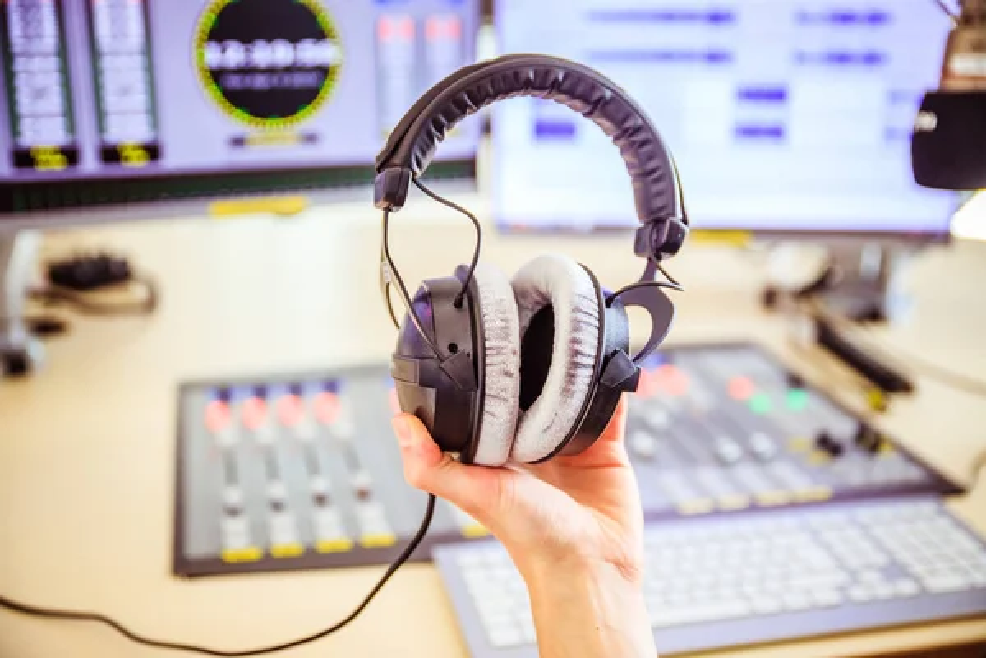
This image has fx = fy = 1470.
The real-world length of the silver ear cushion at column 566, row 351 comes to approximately 4 in.
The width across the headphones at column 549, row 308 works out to 6 in.
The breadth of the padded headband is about 5 in.
